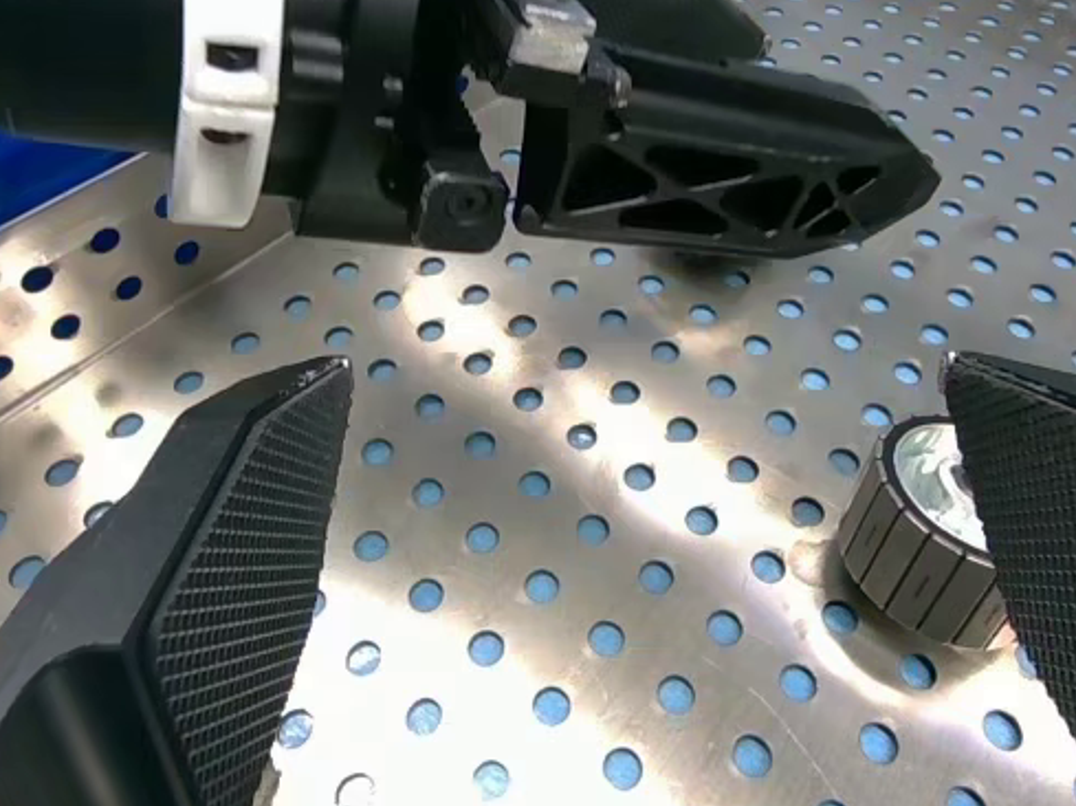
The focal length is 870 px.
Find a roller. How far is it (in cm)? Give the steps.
Pixel: (914, 516)
Edge pixels: (882, 441), (942, 643)
Size in pixels = √((942 - 882)² + (643 - 441)²) = 211 px
Physical size ≈ 4.1 cm
Depth = focal length · physical size / size in pixels = 870 · 4.1 / 211 = 16.9 cm
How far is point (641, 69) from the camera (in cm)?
12.5
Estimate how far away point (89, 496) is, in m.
0.194
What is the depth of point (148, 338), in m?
0.225
